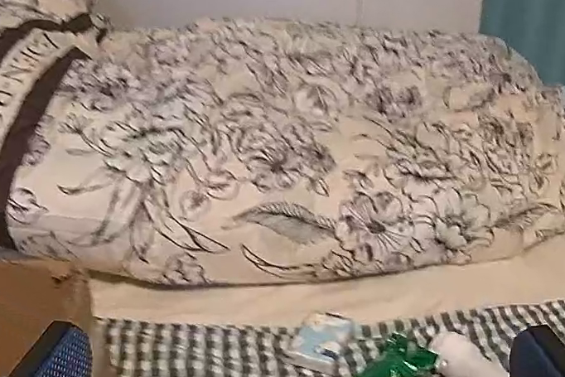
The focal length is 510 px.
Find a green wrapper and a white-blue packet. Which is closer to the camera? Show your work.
Green wrapper: at (394, 368), depth ≈ 46.5 cm
White-blue packet: at (322, 340), depth ≈ 51.4 cm
Depths: 46.5 < 51.4
Closer to the camera: green wrapper
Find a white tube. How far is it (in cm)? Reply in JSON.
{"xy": [470, 364], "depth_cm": 46.3}
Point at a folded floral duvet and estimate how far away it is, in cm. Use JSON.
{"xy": [287, 152], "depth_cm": 64.1}
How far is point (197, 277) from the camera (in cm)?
59.4
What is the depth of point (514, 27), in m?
1.326
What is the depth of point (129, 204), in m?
0.563
